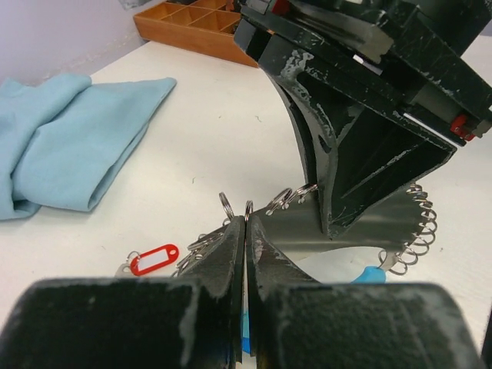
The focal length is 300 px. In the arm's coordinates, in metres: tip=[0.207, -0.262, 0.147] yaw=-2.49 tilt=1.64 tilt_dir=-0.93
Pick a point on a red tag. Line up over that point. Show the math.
Red tag: pixel (154, 259)
Where the gripper would land: (271, 319)
Gap right in the image ~ -0.111 m
Gap up in the image ~ 0.062 m
Image right, in the arm's axes = (cos(yaw), sin(yaw)) = (cos(-2.49), sin(-2.49)) = (-0.795, -0.606)
Image up, in the arm's axes = (-sin(yaw), cos(yaw)) = (0.606, -0.795)
Move = gap right * image right + gap up * image up = -0.111 * (-0.795, -0.606) + 0.062 * (0.606, -0.795) = (0.126, 0.018) m
Target = tip + move = (0.207, -0.262) + (0.126, 0.018) = (0.333, -0.244) m
Distance to move = sqrt(0.126**2 + 0.018**2) = 0.127 m
Already lined up (within 0.02 m)? 0.127 >= 0.02, so no
